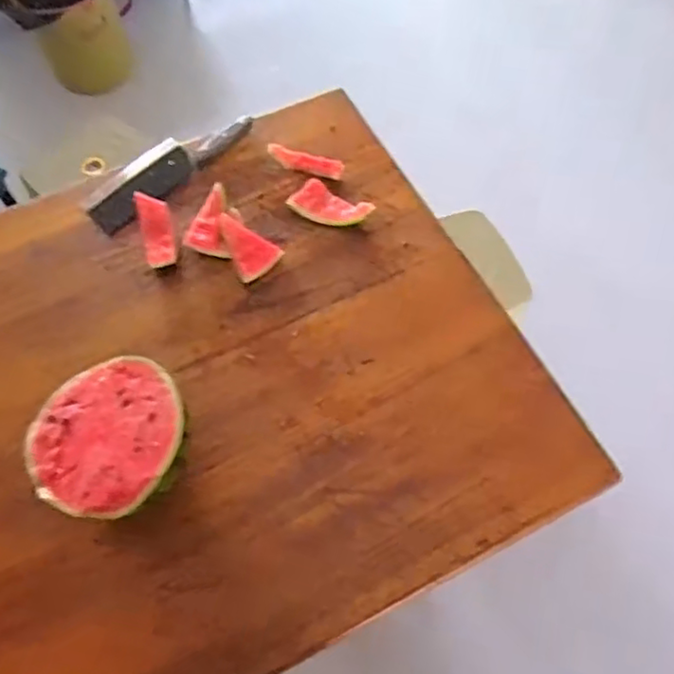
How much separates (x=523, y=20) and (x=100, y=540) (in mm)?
2542

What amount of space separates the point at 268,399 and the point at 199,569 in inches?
8.51

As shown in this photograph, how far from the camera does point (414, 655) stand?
1475 mm

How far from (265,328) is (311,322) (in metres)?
0.062

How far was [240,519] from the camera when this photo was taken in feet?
2.515

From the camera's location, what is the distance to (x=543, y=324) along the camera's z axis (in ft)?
9.179

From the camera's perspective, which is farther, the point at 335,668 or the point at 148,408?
the point at 335,668

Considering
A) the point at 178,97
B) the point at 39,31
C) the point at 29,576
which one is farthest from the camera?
the point at 178,97

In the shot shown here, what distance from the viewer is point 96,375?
760mm

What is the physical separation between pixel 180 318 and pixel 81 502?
11.00 inches

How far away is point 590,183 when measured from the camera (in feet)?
8.268

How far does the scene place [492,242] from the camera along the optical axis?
3.898 ft

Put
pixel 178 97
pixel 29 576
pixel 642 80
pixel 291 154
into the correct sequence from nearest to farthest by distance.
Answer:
pixel 29 576
pixel 291 154
pixel 178 97
pixel 642 80

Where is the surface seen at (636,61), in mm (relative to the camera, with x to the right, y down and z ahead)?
(1018, -938, 2190)

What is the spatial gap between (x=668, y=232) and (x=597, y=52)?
2.285 ft

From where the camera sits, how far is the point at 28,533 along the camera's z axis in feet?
2.432

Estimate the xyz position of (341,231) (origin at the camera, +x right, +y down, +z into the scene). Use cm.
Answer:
(0.7, -15.3, 93.9)

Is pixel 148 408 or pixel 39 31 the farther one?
pixel 39 31

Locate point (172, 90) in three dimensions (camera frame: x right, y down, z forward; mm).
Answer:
(-487, -728, 1909)

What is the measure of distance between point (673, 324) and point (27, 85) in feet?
7.356

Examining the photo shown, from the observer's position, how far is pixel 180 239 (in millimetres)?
914

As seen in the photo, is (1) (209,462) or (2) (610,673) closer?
(1) (209,462)

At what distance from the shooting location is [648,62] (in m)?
2.146
